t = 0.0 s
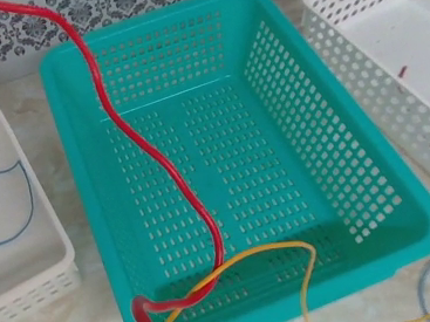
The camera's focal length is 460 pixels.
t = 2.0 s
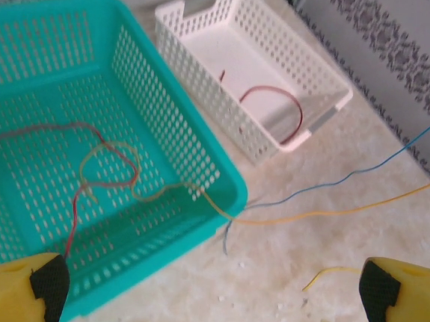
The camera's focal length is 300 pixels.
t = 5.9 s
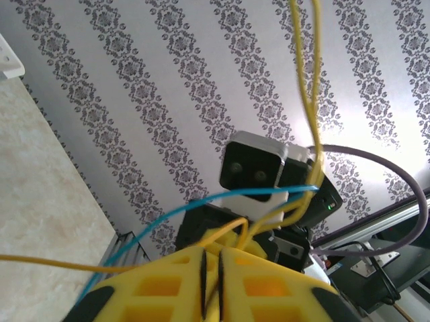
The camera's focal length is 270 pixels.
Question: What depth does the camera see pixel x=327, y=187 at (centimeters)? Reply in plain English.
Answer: From the viewpoint of this photo, pixel x=327, y=187 is 25.0 centimeters away.

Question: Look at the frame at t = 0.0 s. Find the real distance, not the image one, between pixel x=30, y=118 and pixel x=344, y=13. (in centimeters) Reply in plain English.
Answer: In the real scene, pixel x=30, y=118 and pixel x=344, y=13 are separated by 42.3 centimeters, point to point.

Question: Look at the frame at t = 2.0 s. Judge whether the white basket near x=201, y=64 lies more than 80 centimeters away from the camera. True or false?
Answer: False

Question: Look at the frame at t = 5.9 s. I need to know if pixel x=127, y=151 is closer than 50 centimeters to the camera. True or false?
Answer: False

